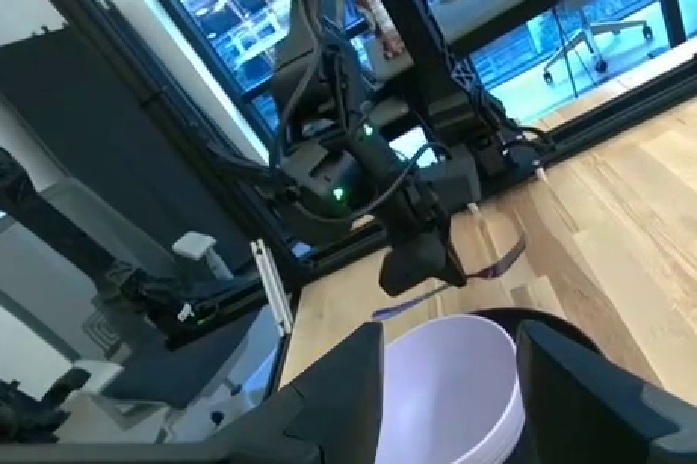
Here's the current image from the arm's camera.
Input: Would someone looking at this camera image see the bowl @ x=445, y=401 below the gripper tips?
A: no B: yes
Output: B
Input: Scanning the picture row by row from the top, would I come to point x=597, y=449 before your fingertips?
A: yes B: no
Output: B
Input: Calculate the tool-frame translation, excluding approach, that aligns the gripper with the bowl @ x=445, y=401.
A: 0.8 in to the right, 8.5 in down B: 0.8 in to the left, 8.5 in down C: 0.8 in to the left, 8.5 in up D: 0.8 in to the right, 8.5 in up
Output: A
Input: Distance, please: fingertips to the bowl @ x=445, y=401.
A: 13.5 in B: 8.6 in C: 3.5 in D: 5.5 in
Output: A
